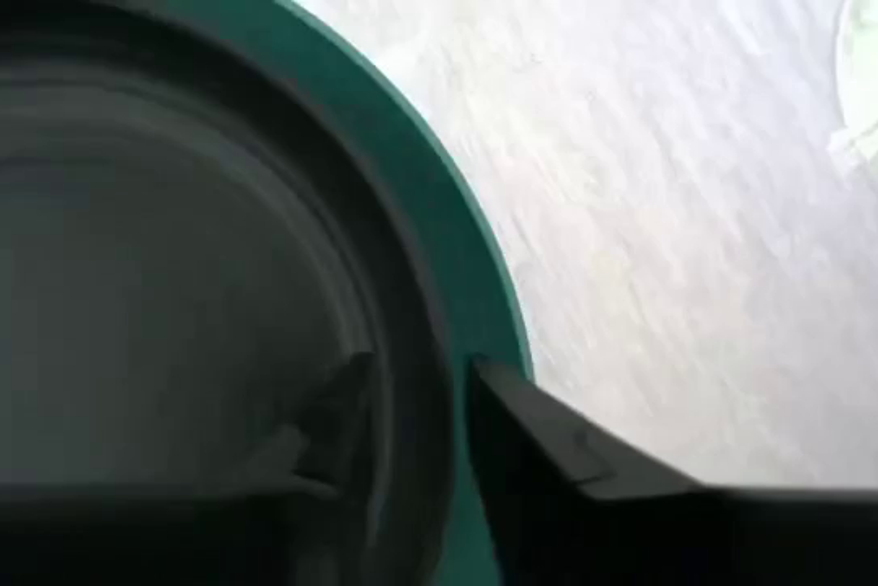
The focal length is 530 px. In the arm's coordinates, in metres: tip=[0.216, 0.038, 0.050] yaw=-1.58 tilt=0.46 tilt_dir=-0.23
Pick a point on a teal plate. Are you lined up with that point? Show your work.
Teal plate: pixel (482, 327)
Going straight down, the gripper lands at: (401, 374)
Offset right in the picture ≈ 0.021 m
Offset up in the picture ≈ 0.013 m
Picture right, in the arm's axes = (cos(yaw), sin(yaw)) = (cos(-1.58), sin(-1.58)) = (-0.009, -1.000)
Picture up, in the arm's axes = (-sin(yaw), cos(yaw)) = (1.000, -0.009)
Move = offset right * picture right + offset up * picture up = 0.021 * (-0.009, -1.000) + 0.013 * (1.000, -0.009) = (0.013, -0.021) m
Goal = tip + move = (0.216, 0.038) + (0.013, -0.021) = (0.229, 0.017) m
Distance to move = sqrt(0.013^2 + (-0.021)^2) = 0.025 m
Lined up (within 0.02 m)? 0.025 >= 0.02, so no
